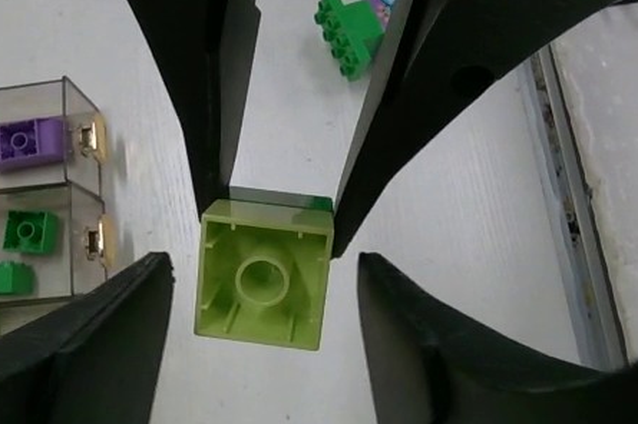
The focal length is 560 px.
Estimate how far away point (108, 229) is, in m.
0.412
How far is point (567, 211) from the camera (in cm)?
42.8
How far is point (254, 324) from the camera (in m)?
0.149
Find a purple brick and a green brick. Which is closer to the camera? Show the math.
Purple brick: at (22, 145), depth ≈ 44.9 cm
Green brick: at (264, 254), depth ≈ 14.4 cm
Compare the depths: 14.4 < 44.9
Closer to the camera: green brick
